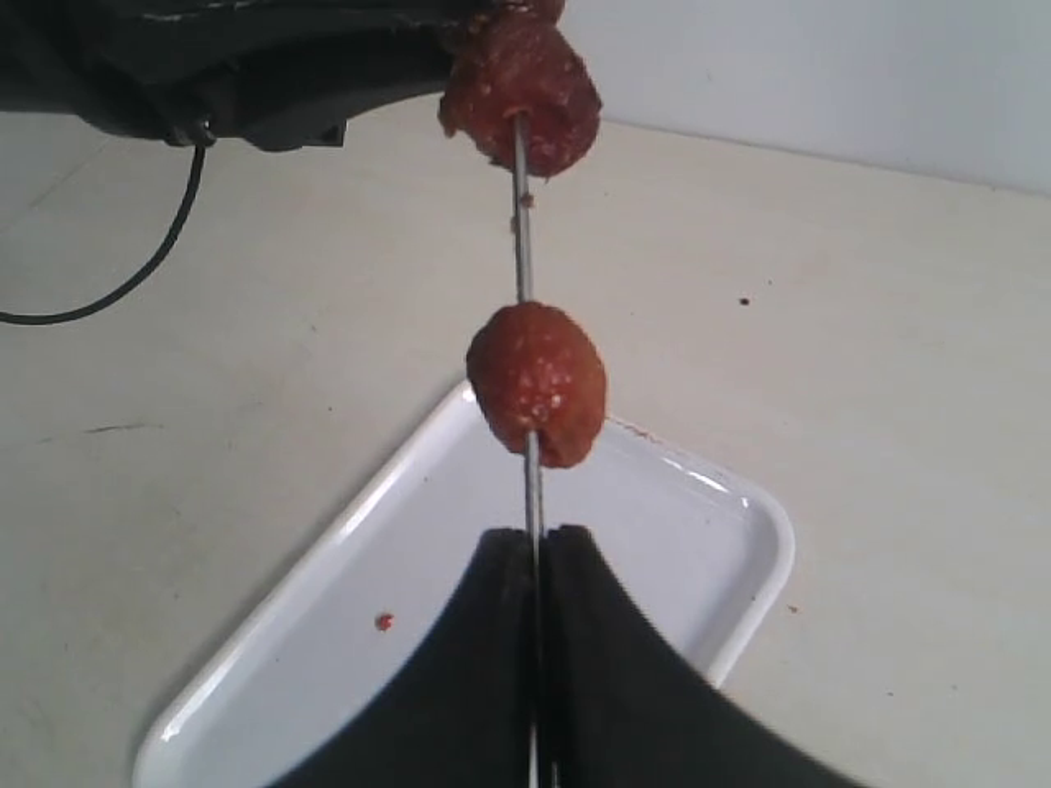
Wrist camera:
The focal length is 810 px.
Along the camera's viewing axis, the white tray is 13.3in out.
